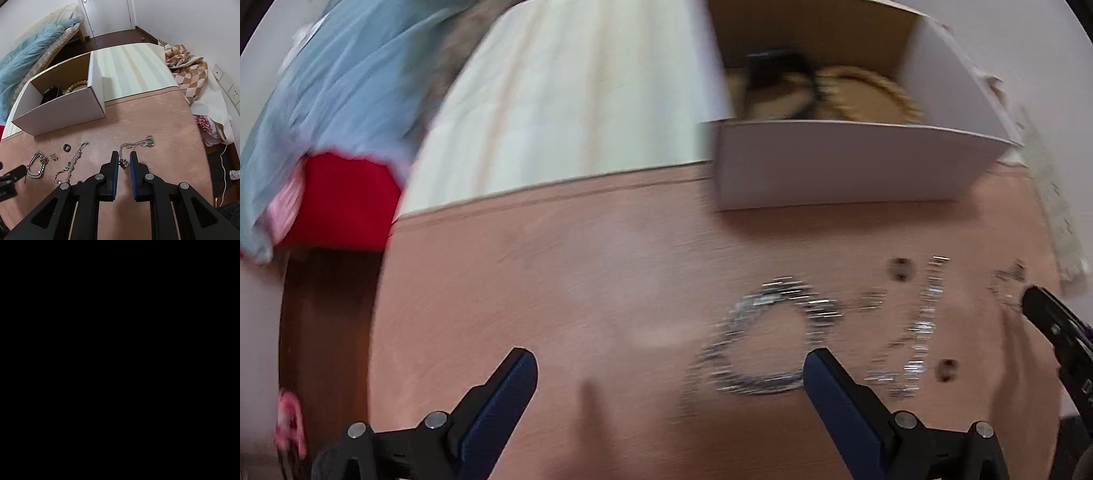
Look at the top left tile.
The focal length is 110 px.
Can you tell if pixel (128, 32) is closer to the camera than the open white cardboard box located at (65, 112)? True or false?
False.
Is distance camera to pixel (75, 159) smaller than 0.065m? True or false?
False.
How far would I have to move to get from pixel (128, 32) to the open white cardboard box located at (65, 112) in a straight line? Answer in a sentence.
A straight line from pixel (128, 32) to the open white cardboard box located at (65, 112) would be 2229mm long.
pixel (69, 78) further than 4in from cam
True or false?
True.
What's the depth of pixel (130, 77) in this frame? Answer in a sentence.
In camera coordinates, pixel (130, 77) has a depth of 235mm.
